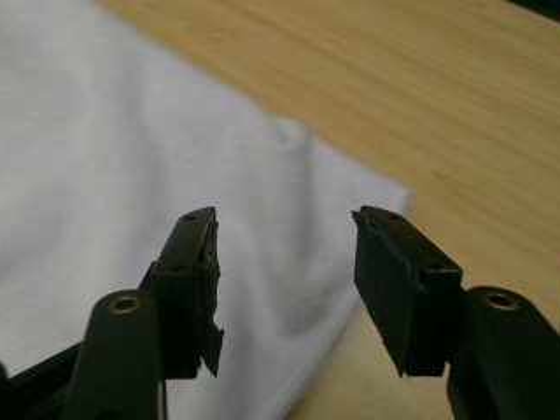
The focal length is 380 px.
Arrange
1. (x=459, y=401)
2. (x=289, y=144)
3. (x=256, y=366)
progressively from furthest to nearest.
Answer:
(x=289, y=144) → (x=256, y=366) → (x=459, y=401)

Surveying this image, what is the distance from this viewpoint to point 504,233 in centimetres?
20.0

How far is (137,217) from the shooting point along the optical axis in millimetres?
180

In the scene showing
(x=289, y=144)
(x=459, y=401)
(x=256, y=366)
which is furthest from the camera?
(x=289, y=144)

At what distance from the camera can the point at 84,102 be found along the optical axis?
0.685ft

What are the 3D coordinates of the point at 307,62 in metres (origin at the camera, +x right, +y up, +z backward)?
(0.017, 0.095, -0.246)

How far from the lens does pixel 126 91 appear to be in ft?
0.709

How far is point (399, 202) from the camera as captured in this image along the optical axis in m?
0.201

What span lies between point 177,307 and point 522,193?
0.690 ft

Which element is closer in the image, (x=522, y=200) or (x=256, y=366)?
(x=256, y=366)

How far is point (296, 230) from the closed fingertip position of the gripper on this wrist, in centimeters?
7.5

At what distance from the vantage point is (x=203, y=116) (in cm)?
21.4

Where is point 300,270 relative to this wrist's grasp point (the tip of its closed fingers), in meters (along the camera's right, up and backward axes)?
(0.008, -0.022, -0.066)

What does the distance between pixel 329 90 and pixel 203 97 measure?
0.077 metres

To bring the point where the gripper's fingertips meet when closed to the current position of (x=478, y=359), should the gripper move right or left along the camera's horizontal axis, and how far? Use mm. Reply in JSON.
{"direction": "right", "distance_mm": 31}

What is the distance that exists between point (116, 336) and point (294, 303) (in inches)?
4.71

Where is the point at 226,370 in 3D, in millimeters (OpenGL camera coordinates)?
(-22, -66, -155)

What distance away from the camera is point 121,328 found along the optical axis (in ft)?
0.198

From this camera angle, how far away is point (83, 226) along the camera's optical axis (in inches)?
6.88

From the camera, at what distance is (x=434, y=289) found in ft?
0.236

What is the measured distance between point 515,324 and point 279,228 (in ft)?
0.421

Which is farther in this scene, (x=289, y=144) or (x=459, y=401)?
(x=289, y=144)

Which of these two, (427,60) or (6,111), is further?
(427,60)

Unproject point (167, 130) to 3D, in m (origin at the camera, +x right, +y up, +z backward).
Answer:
(-0.063, 0.044, -0.207)

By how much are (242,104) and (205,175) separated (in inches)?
2.11

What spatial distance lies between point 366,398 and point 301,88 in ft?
0.561

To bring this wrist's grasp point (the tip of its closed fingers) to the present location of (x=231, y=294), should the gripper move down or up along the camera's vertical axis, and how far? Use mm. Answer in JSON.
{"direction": "down", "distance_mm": 31}
